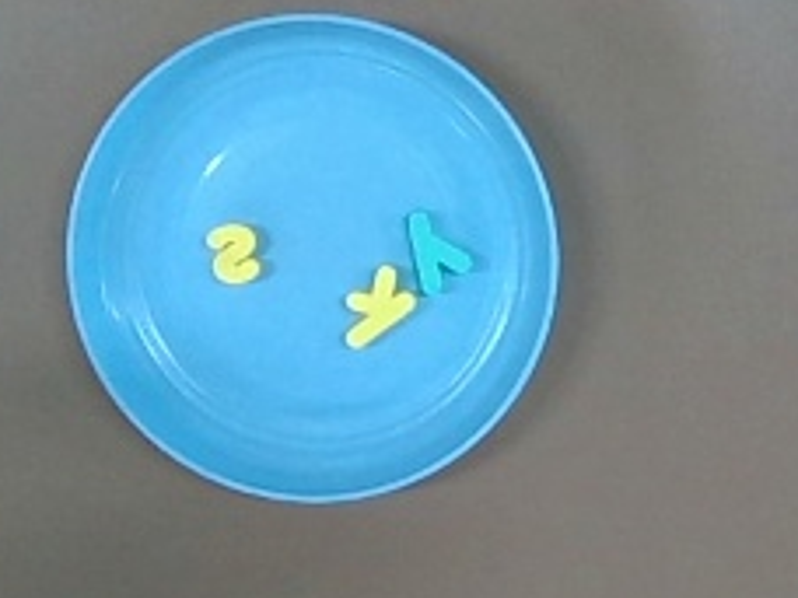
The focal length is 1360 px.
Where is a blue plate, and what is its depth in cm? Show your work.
Position in the image: (316, 131)
Edge pixels: (68, 258), (558, 258)
Size in pixels = 558 - 68 = 490 px
True size: about 19.7 cm
Depth = focal length * true size / size in pixels = 1360 * 19.7 / 490 = 54.7 cm
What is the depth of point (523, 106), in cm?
56.3
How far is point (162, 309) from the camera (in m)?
0.56
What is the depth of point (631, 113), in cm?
56.3
